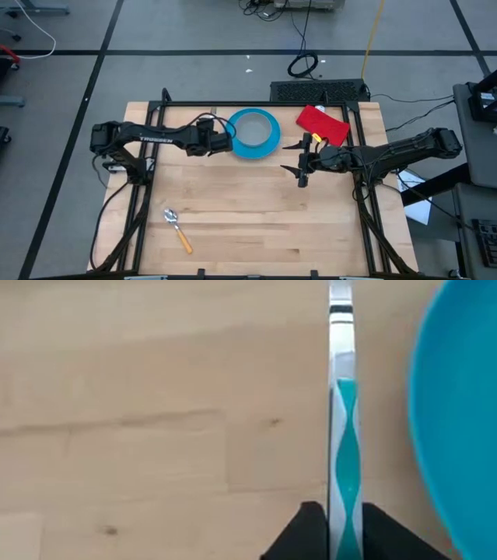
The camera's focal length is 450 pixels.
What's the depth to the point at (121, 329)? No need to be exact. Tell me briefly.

276 millimeters from the camera.

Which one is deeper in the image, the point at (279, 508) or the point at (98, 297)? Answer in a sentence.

The point at (98, 297) is further away.

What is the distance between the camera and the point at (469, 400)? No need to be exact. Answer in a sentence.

It's 217 millimeters away.

